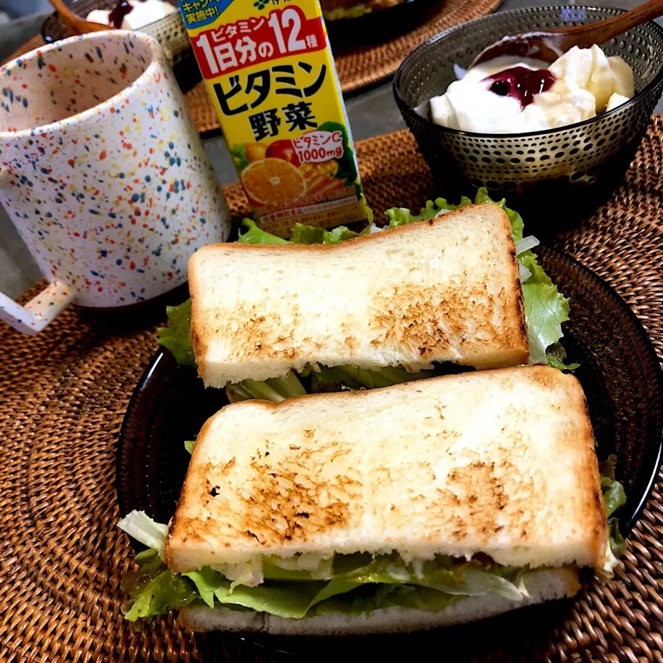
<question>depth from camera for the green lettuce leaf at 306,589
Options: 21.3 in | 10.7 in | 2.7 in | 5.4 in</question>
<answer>10.7 in</answer>
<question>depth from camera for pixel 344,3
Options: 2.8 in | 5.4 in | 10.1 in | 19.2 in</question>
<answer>19.2 in</answer>
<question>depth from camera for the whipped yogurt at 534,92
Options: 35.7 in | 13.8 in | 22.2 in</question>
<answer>13.8 in</answer>
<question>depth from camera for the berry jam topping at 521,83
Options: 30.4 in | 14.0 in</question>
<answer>14.0 in</answer>
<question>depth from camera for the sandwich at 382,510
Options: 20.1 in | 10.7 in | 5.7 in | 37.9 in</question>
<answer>10.7 in</answer>
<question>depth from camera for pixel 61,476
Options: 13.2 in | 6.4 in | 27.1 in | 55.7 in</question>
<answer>13.2 in</answer>
